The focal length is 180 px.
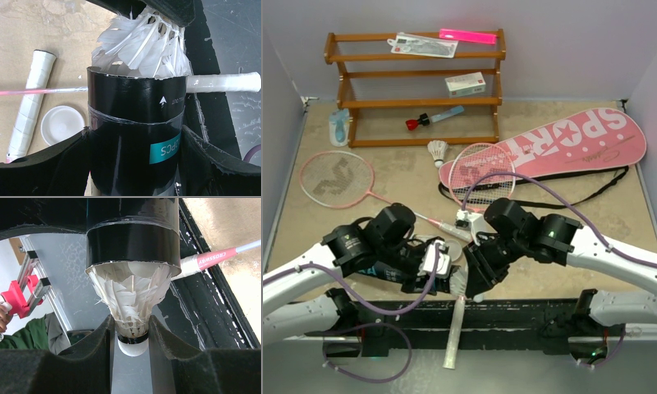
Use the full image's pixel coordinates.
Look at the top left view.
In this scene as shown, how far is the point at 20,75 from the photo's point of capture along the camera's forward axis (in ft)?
0.994

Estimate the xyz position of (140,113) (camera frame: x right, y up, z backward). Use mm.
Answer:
(5, -8, -92)

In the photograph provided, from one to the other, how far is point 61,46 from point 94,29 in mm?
62

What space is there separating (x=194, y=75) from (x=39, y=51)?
0.766 ft

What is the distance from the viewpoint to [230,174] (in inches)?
2.36

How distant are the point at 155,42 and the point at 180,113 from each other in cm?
4.5

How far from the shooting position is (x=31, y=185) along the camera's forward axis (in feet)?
0.217

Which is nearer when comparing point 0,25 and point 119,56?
point 119,56

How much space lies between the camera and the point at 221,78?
0.243 metres

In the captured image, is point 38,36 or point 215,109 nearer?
point 215,109

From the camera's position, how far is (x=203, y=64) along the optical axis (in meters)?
0.271

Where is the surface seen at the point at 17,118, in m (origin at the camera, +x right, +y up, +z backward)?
(-0.165, -0.030, -0.273)

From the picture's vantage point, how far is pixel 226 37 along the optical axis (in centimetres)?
27.1

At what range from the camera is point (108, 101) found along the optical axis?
0.311 ft

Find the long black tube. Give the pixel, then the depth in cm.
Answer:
[136,102], 9.0 cm

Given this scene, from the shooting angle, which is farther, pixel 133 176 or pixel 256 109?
pixel 256 109

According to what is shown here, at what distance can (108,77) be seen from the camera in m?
0.091

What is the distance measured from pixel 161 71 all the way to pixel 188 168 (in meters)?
0.070
